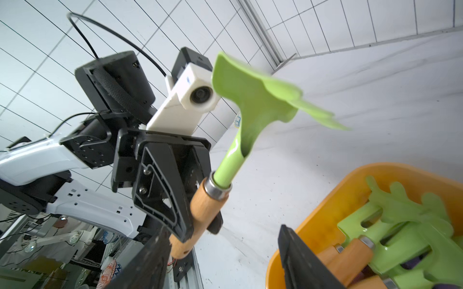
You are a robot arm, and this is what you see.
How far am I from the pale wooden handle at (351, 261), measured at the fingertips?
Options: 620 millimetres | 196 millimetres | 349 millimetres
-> 196 millimetres
